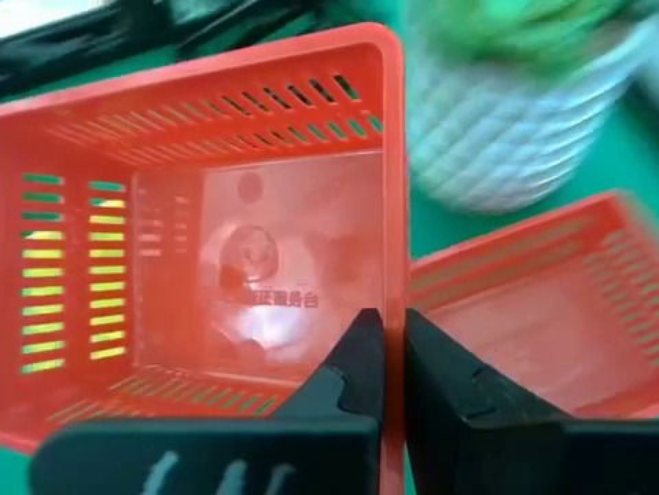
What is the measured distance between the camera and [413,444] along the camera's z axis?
8.2cm

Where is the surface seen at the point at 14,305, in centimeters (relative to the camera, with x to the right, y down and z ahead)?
(-11.3, 2.1, 16.0)

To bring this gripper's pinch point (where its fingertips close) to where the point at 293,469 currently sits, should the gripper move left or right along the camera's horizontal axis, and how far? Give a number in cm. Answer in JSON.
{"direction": "left", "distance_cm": 1.7}

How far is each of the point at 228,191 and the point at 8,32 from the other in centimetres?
49.4

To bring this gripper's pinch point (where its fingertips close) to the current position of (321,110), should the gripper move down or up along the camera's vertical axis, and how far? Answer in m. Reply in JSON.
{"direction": "up", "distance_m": 0.060}

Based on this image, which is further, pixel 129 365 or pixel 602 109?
pixel 602 109

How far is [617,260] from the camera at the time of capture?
25.3cm

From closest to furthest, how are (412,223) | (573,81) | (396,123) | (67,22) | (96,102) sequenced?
(396,123) → (96,102) → (573,81) → (412,223) → (67,22)

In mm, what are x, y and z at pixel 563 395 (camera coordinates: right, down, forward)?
(134, 85, 249)

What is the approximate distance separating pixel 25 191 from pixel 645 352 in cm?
31.6

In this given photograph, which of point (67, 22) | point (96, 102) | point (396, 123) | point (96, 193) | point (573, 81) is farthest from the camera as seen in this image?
point (67, 22)

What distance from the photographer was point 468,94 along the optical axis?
221 mm

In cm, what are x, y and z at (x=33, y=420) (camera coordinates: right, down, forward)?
(-10.4, 6.0, 15.7)

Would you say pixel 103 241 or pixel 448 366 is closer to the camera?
pixel 448 366

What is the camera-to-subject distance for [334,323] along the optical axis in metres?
0.15

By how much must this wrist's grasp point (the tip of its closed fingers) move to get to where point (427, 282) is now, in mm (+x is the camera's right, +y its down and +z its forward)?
(43, 1, 145)

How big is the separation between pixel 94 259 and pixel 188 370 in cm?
5.9

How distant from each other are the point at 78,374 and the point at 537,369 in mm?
238

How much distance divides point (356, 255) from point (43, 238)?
118 millimetres

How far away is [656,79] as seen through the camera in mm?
338

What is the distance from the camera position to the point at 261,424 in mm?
35

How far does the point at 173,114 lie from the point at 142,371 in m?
0.11

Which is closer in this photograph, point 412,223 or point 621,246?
point 621,246

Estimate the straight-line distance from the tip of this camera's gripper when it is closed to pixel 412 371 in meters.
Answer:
0.03

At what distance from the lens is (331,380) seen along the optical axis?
0.07 m

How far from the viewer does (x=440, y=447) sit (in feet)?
0.22

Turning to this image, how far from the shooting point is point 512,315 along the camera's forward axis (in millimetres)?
276
